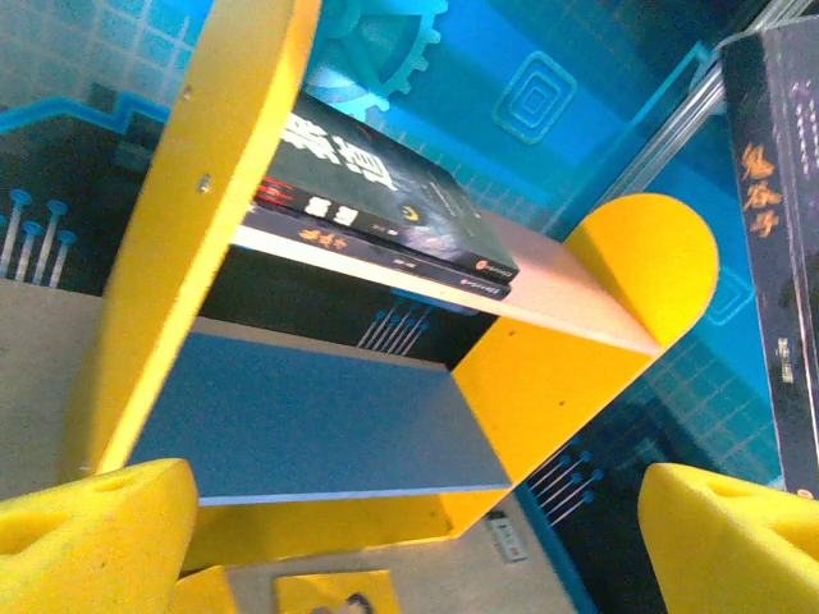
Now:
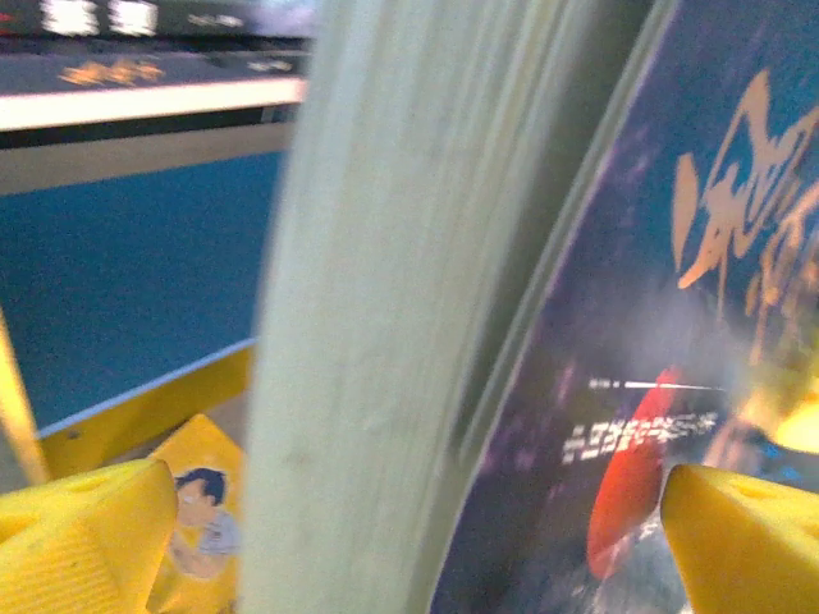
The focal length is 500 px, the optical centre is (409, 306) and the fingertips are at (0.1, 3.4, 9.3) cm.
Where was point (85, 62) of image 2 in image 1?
[313, 228]
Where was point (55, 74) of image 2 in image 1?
[298, 231]
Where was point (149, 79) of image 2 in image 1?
[337, 248]
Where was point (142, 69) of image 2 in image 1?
[337, 241]
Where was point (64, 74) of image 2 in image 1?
[301, 232]
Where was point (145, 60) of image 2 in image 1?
[342, 238]
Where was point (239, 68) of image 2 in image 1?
[389, 259]
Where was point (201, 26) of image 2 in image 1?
[376, 230]
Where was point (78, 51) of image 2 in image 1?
[313, 223]
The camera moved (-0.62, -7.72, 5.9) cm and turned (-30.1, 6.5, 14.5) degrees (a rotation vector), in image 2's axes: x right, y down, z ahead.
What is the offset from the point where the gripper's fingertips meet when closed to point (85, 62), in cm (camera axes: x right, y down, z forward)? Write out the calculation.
Match in image 1: (313, 228)
Lens distortion: small
With the camera's turn undone = (313, 228) rotated by (30.1, -6.5, -14.5) degrees = (157, -57)
Disparity in y = -57 - 62 = -119 px
Pixels from centre = -57 - 306 = -363 px
Depth = (focal length · move down - pixels from centre · move ahead) / disparity = (500 · (-7.72) - (-363) · 5.9) / (-119) = (-3860 - (-2141.7)) / (-119) = -1718.3 / (-119) = 14.4 cm
Right of the camera ≈ -9.4 cm
Down from the camera ≈ -7.2 cm
From the fingertips = (right, down, depth) - fingertips = (-9.4, -7.2, 14.4) - (0.1, 3.4, 9.3) = (-9.5, -10.6, 5.1) cm
Between the fingers? no
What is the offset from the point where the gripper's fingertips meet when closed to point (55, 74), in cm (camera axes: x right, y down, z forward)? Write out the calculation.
Match in image 1: (298, 231)
Lens distortion: small
With the camera's turn undone = (298, 231) rotated by (30.1, -6.5, -14.5) degrees = (140, -47)
Disparity in y = -47 - 74 = -121 px
Pixels from centre = -47 - 306 = -353 px
Depth = (focal length · move down - pixels from centre · move ahead) / disparity = (500 · (-7.72) - (-353) · 5.9) / (-121) = (-3860 - (-2082.7)) / (-121) = -1777.3 / (-121) = 14.7 cm
Right of the camera ≈ -10.6 cm
Down from the camera ≈ -6.9 cm
From the fingertips = (right, down, depth) - fingertips = (-10.6, -6.9, 14.7) - (0.1, 3.4, 9.3) = (-10.7, -10.3, 5.4) cm
Between the fingers? no
